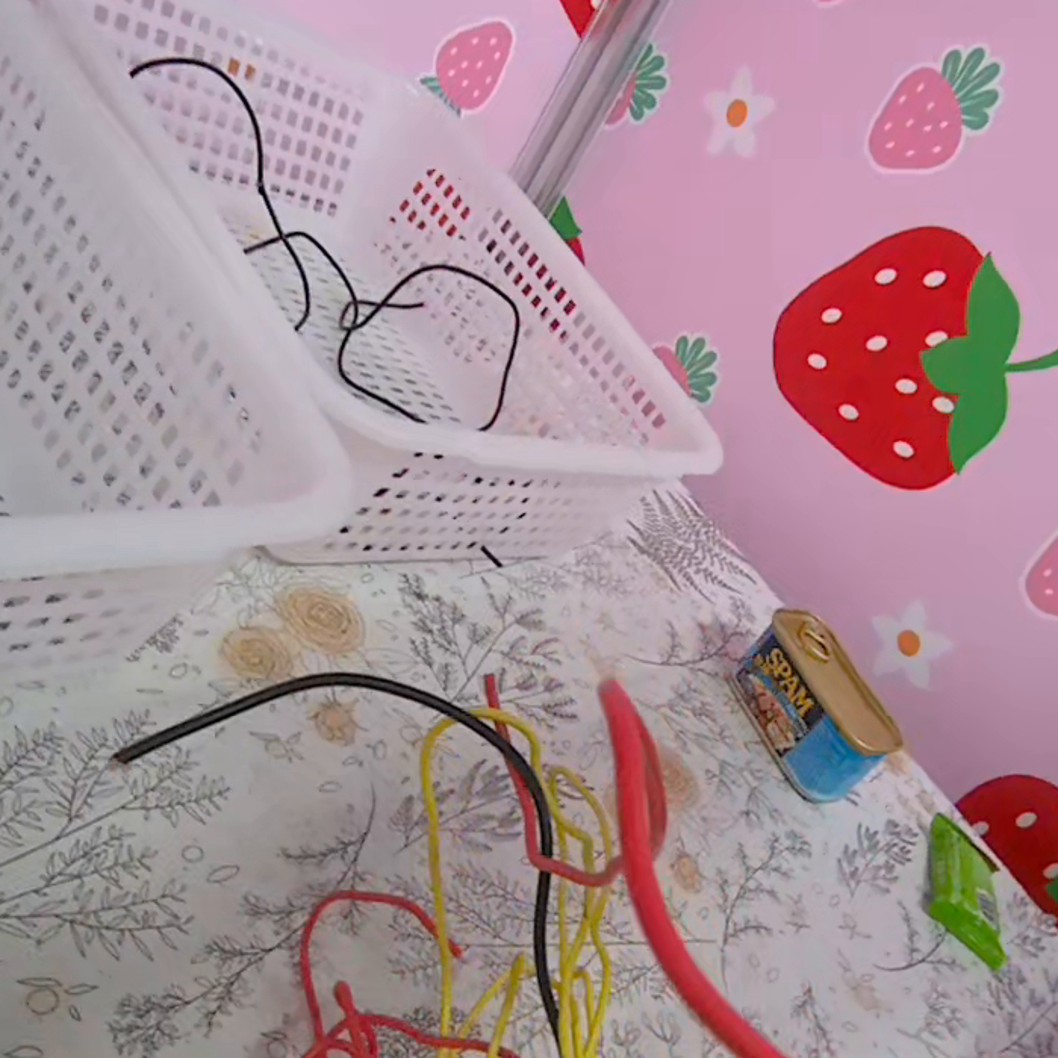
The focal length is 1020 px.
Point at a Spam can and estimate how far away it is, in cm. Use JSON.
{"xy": [830, 730], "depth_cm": 56.7}
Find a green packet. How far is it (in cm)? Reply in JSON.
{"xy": [960, 881], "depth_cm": 59.3}
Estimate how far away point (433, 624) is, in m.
0.482
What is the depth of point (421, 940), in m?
0.363
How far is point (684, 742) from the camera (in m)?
0.544
